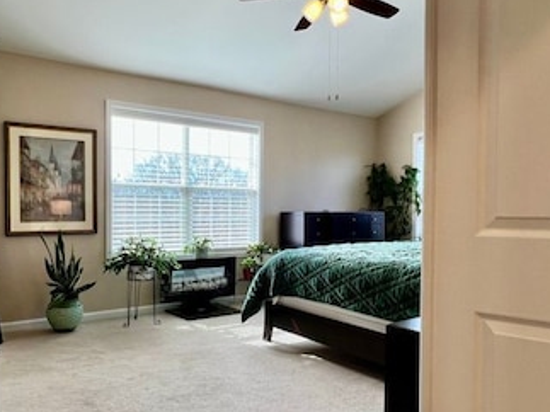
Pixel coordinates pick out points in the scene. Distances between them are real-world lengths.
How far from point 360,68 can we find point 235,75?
149cm

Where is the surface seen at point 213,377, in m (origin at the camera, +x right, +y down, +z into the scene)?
(-0.42, 1.15, 3.23)

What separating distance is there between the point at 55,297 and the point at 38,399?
5.80 ft

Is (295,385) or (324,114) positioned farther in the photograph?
(324,114)

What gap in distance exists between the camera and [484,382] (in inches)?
47.7

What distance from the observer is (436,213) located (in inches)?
51.3

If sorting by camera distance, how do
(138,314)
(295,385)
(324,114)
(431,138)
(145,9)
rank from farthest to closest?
(324,114) → (138,314) → (145,9) → (295,385) → (431,138)

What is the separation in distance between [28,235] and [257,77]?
2.95m

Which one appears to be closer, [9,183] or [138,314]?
[9,183]

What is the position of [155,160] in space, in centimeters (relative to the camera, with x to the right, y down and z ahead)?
(-132, -49, 534)

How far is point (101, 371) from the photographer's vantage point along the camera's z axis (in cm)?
328

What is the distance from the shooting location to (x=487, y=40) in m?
1.22

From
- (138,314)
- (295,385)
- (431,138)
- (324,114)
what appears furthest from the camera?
(324,114)

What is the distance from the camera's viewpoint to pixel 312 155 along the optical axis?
6.75m

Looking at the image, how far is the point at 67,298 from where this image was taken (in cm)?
435

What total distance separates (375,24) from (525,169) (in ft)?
14.0

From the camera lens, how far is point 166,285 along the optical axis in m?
5.07

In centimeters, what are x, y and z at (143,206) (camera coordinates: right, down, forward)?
(-143, 2, 524)

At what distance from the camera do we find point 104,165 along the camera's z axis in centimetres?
491

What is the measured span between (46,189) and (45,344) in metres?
1.47

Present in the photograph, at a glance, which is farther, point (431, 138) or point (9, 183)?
point (9, 183)

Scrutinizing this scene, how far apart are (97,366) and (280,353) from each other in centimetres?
136

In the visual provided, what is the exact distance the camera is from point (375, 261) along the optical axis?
333cm
